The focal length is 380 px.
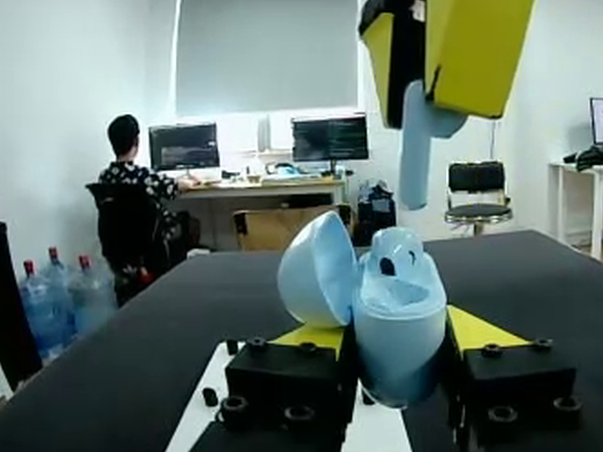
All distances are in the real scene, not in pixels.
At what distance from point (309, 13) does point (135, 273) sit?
2.259 m

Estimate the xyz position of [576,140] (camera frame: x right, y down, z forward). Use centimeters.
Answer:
(208.3, -60.9, 232.0)

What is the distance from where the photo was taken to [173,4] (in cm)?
285.3

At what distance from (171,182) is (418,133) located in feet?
7.327

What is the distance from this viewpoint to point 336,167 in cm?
277.6

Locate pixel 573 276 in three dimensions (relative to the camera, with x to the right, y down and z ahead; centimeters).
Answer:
(34.5, 8.1, 40.6)

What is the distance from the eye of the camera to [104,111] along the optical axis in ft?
8.206

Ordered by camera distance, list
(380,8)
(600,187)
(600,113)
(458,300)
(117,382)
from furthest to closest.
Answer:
(600,113) → (600,187) → (458,300) → (117,382) → (380,8)

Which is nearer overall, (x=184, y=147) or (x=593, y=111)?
(x=593, y=111)

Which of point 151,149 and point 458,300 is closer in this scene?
point 458,300

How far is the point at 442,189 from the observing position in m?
2.704

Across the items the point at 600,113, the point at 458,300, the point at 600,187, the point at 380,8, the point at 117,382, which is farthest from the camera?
the point at 600,113

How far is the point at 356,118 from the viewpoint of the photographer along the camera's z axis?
256.3 centimetres

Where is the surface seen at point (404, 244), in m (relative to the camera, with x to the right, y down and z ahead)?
(0.029, 0.006, 0.108)

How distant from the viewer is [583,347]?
0.261 m

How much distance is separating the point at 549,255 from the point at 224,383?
0.497m

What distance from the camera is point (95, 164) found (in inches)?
96.16

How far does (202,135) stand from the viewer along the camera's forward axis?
2744 mm

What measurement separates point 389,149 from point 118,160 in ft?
6.189

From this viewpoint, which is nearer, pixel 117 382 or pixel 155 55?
pixel 117 382

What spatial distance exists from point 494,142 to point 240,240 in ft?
6.676

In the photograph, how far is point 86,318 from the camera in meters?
1.717

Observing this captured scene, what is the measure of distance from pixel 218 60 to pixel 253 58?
0.993 feet
